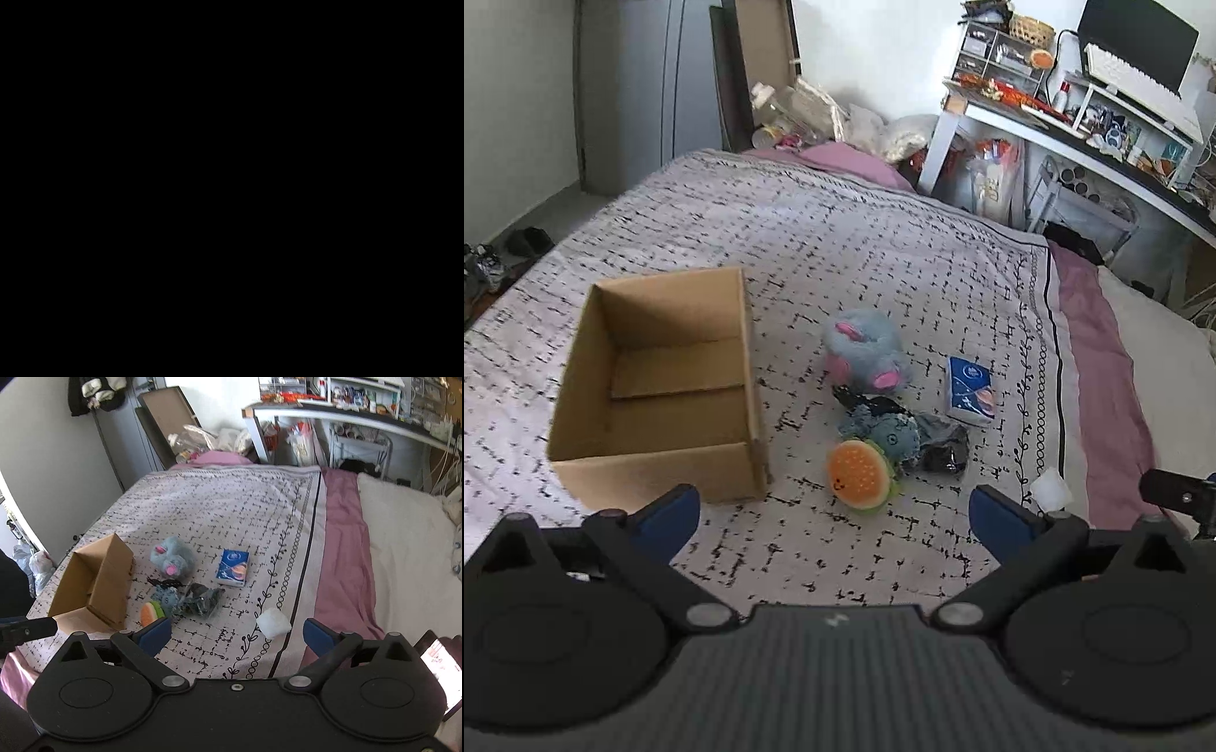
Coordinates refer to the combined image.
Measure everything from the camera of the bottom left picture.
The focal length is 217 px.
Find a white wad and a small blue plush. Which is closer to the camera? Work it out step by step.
White wad: at (273, 622), depth ≈ 32.2 cm
Small blue plush: at (167, 598), depth ≈ 36.2 cm
Depths: 32.2 < 36.2
Answer: white wad
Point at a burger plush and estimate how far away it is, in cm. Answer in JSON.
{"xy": [151, 614], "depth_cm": 33.6}
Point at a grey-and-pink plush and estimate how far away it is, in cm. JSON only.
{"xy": [174, 558], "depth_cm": 39.2}
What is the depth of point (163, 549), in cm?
42.8
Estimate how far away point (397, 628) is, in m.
0.298
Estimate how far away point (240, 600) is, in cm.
38.8
